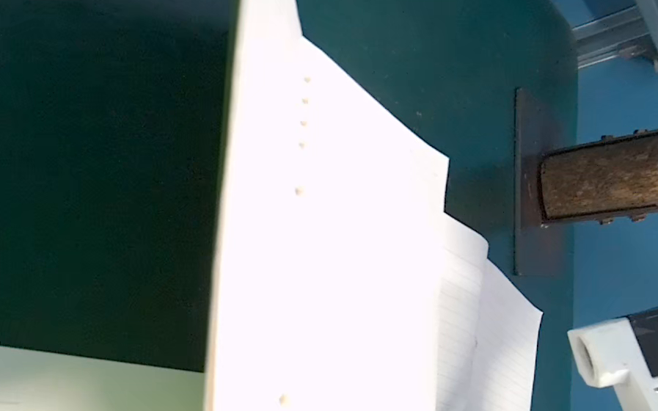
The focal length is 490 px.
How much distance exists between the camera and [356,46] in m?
0.280

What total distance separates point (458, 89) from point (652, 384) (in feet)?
0.650

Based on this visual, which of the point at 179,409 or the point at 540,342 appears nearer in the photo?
the point at 179,409

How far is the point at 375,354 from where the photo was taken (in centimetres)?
25.9

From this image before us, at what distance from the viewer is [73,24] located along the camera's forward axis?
0.483 feet

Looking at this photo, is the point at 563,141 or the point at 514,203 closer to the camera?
the point at 514,203

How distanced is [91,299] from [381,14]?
0.738 ft

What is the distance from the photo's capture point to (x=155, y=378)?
0.152 m

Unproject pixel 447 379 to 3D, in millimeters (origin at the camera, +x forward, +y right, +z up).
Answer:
(333, 72, -106)

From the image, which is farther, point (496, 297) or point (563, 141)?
point (563, 141)

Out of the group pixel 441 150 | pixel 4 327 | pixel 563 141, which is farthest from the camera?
pixel 563 141

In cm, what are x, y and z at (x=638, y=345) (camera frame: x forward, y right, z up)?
(28.4, 14.6, -6.8)

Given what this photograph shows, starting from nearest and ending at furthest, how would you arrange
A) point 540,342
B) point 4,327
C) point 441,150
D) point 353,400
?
point 4,327, point 353,400, point 441,150, point 540,342

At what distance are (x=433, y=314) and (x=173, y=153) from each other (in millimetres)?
206

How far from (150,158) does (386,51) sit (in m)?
0.177

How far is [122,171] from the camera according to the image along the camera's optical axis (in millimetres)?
154

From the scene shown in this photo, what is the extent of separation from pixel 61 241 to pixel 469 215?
0.997 feet

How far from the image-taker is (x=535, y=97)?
0.515m

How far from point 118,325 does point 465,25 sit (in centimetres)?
32.8

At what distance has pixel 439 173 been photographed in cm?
34.5

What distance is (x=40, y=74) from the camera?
5.33 inches

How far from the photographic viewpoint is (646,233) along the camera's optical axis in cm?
64.7

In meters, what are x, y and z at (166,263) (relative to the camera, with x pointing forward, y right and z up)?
(0.163, -0.056, -0.018)
